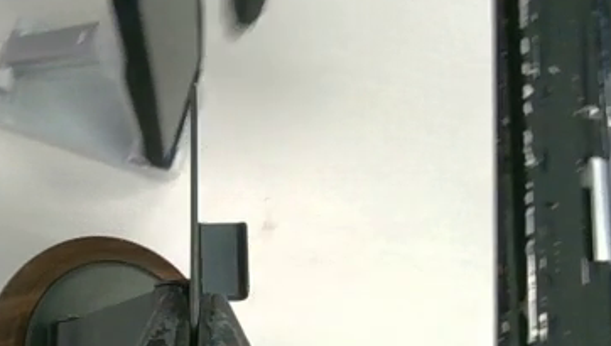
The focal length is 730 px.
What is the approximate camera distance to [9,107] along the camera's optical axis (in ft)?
1.23

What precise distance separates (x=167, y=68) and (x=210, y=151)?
9.7 centimetres

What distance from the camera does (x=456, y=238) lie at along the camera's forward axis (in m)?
0.45

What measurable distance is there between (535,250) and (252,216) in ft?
0.59

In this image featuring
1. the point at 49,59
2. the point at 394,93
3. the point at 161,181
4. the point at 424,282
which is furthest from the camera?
the point at 394,93

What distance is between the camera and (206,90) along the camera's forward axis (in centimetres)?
42.3

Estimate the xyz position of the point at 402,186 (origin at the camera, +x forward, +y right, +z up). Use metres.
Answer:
(0.447, 0.056, -0.009)

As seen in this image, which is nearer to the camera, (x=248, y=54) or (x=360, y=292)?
(x=360, y=292)

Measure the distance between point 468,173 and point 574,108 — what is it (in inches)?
3.84

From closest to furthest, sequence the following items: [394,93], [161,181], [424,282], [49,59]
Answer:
1. [49,59]
2. [161,181]
3. [424,282]
4. [394,93]

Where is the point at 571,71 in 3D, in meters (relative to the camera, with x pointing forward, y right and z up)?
(0.520, 0.175, 0.067)

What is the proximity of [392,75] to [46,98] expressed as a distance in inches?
8.37

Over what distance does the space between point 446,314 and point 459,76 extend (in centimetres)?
15.6

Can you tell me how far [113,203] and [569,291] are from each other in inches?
10.92

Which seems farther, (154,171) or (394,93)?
(394,93)

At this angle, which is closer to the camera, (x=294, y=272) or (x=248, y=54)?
(x=294, y=272)

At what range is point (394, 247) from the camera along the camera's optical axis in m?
0.43

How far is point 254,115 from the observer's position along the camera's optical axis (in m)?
0.43

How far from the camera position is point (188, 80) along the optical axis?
1.228 ft

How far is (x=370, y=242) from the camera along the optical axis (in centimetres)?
42.7

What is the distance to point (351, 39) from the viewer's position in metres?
0.47

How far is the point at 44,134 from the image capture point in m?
0.38

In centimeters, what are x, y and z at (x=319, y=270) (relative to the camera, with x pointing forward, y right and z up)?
(41.0, 0.7, -5.5)
